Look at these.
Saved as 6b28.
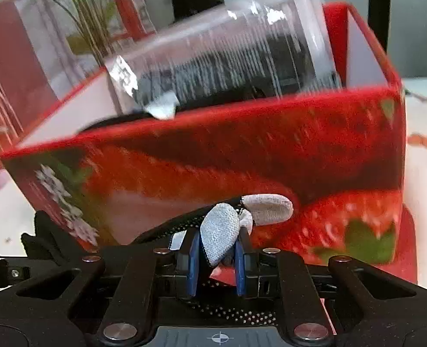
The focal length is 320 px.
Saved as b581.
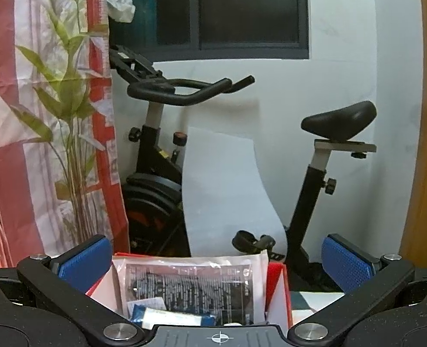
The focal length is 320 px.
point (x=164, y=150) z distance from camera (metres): 1.169
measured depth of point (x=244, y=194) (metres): 1.175
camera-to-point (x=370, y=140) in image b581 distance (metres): 1.189
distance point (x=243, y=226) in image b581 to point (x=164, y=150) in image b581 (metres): 0.389
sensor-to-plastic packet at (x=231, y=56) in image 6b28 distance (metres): 0.316
